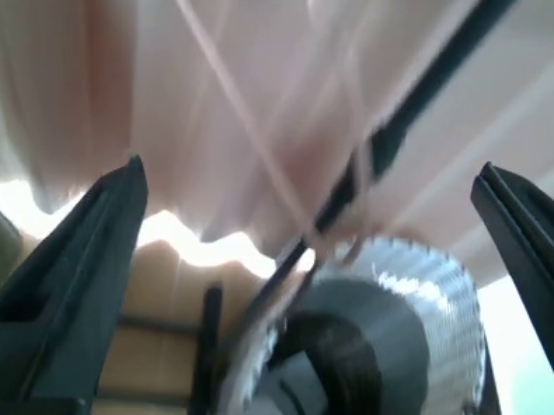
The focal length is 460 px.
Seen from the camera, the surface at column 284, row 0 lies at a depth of 53 cm.
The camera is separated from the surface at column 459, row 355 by 76 cm.
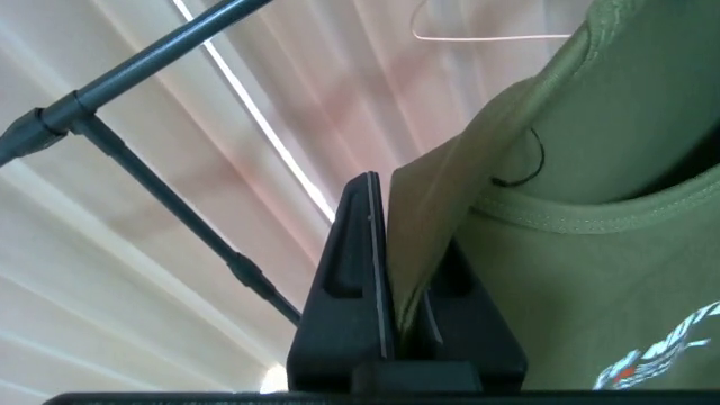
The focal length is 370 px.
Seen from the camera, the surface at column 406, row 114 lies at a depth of 76 cm.
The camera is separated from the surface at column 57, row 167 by 72 cm.
